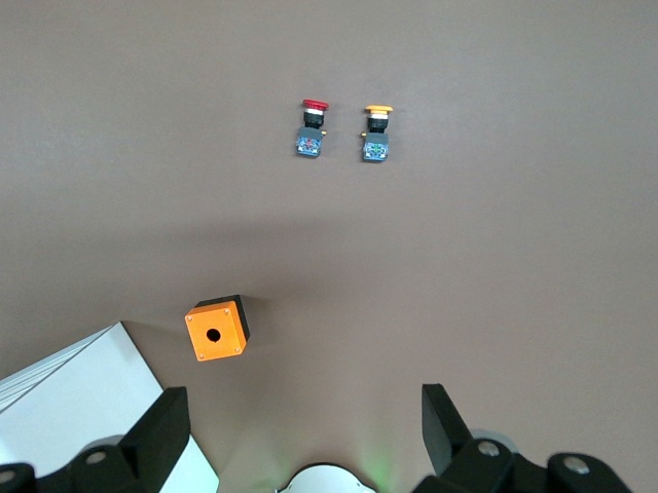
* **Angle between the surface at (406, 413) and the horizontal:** 0 degrees
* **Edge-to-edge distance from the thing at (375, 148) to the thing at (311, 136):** 5 centimetres
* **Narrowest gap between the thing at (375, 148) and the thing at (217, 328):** 29 centimetres
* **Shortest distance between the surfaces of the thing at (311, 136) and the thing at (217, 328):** 24 centimetres
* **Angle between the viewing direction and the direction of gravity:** 12 degrees
